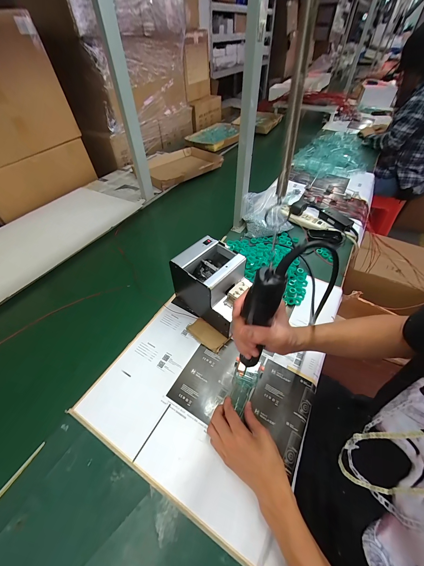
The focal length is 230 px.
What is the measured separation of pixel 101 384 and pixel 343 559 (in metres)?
0.474

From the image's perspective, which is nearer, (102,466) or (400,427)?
(400,427)

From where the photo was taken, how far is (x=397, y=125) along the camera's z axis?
125.9cm

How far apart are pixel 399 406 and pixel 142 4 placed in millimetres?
1715

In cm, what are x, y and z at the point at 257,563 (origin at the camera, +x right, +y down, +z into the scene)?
(6.5, 40.2, 32.7)

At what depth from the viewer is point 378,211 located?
1.539m

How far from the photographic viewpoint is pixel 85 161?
1211 millimetres

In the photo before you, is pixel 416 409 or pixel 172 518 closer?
pixel 416 409

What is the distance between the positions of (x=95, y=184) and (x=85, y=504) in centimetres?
118.3

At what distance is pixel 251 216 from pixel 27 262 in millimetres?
791

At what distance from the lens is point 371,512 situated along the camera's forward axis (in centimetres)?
30.5

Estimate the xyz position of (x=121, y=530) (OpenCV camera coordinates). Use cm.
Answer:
(-13.6, 37.2, 34.2)

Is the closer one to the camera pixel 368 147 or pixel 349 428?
pixel 349 428

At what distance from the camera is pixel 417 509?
0.244 m

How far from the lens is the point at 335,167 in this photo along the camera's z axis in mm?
1176

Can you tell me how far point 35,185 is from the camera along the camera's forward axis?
1080 millimetres

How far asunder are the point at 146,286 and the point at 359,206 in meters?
0.995

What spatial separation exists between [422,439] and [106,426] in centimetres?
48.7

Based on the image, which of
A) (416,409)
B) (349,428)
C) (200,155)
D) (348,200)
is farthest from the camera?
(200,155)

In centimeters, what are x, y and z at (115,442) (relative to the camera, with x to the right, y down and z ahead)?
(-17.4, 28.9, 41.3)

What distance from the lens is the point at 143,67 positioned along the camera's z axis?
123.6 centimetres

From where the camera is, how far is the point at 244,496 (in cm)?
37.1

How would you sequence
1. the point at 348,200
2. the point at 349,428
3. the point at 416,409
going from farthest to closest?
the point at 348,200, the point at 349,428, the point at 416,409
